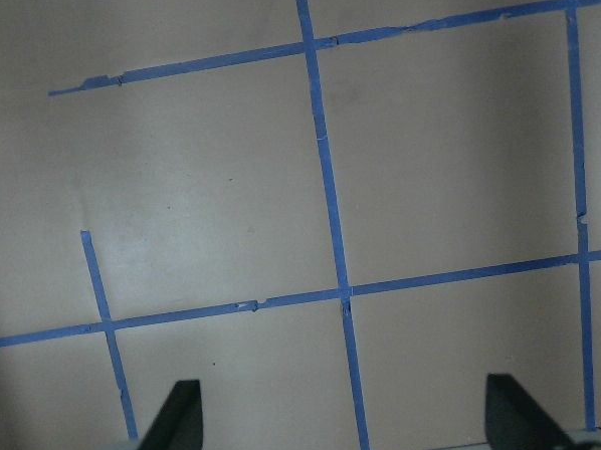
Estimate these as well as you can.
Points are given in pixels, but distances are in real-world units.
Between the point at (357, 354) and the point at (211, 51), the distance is 333 millimeters.
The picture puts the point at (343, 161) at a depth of 450 millimeters.
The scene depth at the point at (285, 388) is 499 millimeters.
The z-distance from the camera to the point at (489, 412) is 141 millimeters.
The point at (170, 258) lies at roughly 473 millimeters from the camera.
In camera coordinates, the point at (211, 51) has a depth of 433 millimeters.
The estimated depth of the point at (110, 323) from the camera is 489 millimeters.
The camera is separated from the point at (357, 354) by 489 millimeters.
